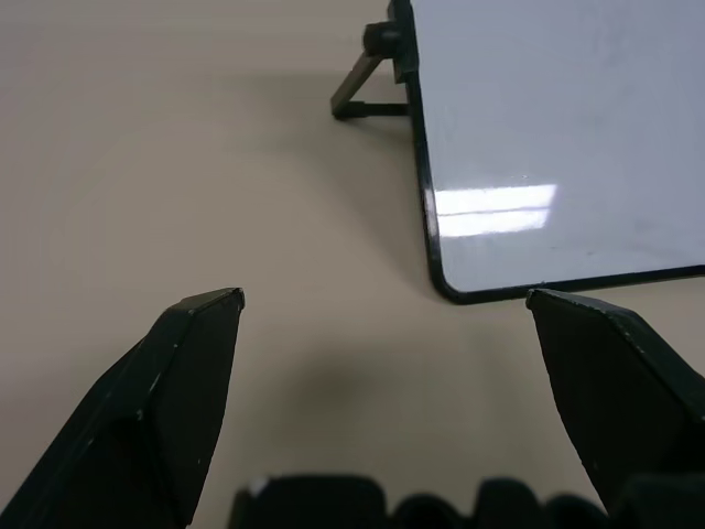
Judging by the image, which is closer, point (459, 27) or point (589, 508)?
point (589, 508)

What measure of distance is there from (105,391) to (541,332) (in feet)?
0.281

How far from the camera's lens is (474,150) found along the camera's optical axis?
17.6 centimetres

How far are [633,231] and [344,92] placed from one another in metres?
0.139

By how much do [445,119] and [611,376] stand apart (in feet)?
0.424

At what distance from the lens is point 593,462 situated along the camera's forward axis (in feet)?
0.252

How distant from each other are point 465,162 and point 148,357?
0.475 feet

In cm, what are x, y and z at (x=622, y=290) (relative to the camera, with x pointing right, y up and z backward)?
(12.1, -1.1, -19.2)

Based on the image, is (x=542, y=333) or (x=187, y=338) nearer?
(x=187, y=338)

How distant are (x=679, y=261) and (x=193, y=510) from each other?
209mm

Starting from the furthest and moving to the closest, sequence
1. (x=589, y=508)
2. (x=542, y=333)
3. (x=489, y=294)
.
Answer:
1. (x=489, y=294)
2. (x=542, y=333)
3. (x=589, y=508)

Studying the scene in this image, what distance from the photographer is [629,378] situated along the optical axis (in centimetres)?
6.8

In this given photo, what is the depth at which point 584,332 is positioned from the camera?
0.080 meters

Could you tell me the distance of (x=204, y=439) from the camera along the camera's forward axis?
0.251ft

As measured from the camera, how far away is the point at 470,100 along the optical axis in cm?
17.8

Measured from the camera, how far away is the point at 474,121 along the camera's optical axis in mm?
177

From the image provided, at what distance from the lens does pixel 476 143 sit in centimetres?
17.7

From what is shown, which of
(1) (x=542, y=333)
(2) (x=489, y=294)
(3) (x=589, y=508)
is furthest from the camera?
(2) (x=489, y=294)

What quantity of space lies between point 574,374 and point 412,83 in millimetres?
130

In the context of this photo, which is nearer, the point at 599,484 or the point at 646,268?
the point at 599,484

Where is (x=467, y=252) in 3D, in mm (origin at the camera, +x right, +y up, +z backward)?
(46, 5, -171)

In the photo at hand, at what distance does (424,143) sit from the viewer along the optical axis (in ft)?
0.564

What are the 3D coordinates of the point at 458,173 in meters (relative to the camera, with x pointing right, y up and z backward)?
(0.043, 0.037, -0.174)
